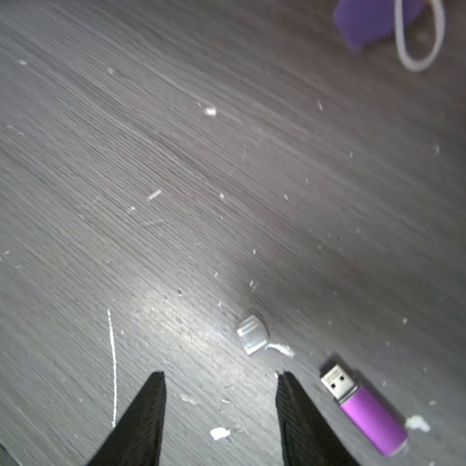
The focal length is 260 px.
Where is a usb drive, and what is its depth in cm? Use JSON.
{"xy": [380, 426], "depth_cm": 12.9}
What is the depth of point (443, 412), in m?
0.130
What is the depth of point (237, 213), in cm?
15.0
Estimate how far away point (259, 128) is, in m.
0.147
